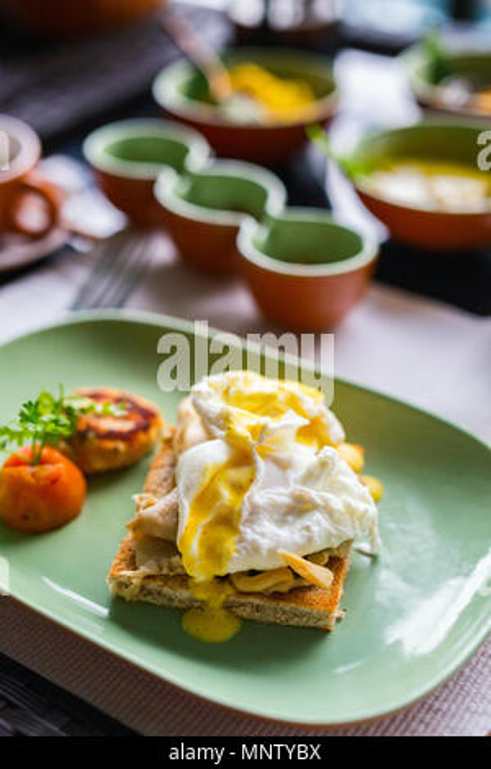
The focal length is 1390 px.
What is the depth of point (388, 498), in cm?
62.9
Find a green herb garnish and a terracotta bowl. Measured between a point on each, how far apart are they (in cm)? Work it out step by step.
Green herb garnish: at (342, 161), depth ≈ 82.1 cm
Terracotta bowl: at (247, 136), depth ≈ 87.8 cm
Gap across the image ≈ 6.1 cm
Depth gap = 87.8 - 82.1 = 5.7 cm
Distance = √(gap across the image² + depth gap²) = √(6.1² + 5.7²) = 8.3 cm
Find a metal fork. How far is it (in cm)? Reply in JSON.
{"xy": [115, 270], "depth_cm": 81.1}
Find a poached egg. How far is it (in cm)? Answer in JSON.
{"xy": [264, 478], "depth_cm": 58.4}
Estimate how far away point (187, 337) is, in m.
0.69
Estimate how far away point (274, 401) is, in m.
0.61
